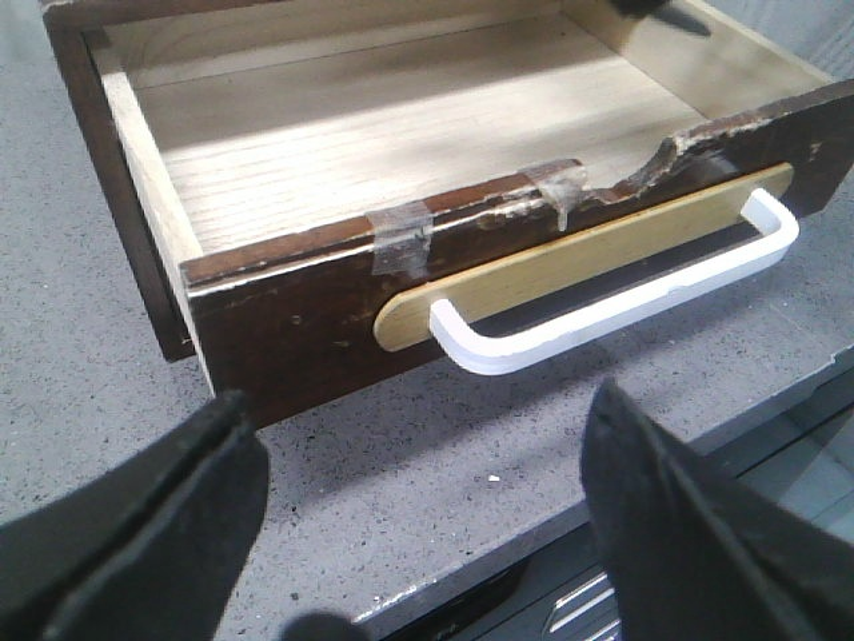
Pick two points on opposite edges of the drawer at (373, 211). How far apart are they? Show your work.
True span ≈ 34.2 cm
Edge pixels: (112, 211), (814, 211)
Span in the image = 814 − 112 = 702 px
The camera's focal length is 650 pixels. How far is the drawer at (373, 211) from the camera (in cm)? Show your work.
Distance = focal length × true span ÷ span in the image = 650 × 34.2 ÷ 702 = 31.7 cm
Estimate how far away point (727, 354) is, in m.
0.413
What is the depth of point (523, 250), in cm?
23.7
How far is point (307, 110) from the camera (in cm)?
37.1
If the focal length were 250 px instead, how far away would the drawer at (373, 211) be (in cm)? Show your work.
Distance = focal length × true span ÷ span in the image = 250 × 34.2 ÷ 702 = 12.2 cm
